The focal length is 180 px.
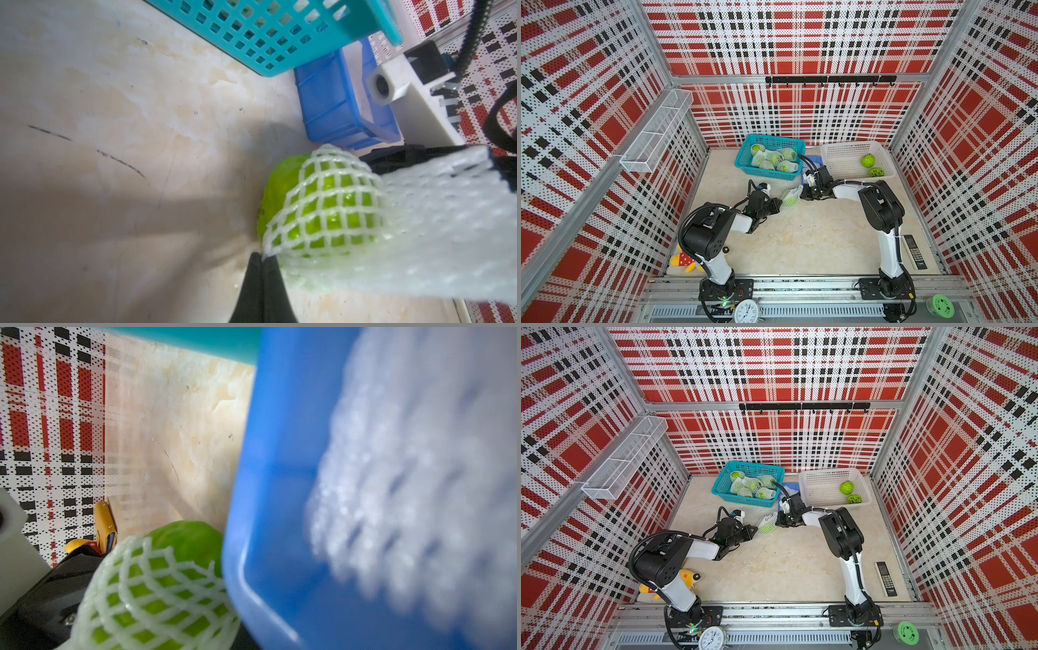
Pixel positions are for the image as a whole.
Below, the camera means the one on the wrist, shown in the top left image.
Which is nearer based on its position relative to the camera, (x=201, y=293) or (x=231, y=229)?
(x=201, y=293)

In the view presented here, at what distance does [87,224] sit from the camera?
8.0cm

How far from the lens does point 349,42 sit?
129 millimetres

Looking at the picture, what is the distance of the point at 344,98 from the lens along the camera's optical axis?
0.170m

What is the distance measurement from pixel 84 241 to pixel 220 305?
0.247 feet

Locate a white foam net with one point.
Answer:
(336, 201)

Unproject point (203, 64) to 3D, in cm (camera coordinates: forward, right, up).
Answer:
(14.1, -4.5, 6.9)

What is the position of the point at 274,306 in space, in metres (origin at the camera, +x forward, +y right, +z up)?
(0.061, 0.004, -0.047)

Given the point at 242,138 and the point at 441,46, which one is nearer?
the point at 242,138

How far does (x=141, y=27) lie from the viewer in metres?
0.118

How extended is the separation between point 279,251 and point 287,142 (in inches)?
4.26

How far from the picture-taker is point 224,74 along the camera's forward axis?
0.501 ft

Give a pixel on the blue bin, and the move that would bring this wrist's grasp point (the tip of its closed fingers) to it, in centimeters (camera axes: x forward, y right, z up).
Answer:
(329, 106), offset (8.7, 6.8, 10.1)

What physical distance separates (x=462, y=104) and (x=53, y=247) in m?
0.848

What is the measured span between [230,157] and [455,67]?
0.189 metres

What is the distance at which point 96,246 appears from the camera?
0.080 m

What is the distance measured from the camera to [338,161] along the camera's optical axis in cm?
10.2

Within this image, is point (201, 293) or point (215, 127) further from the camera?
point (215, 127)

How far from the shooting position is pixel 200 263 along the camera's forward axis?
0.343ft
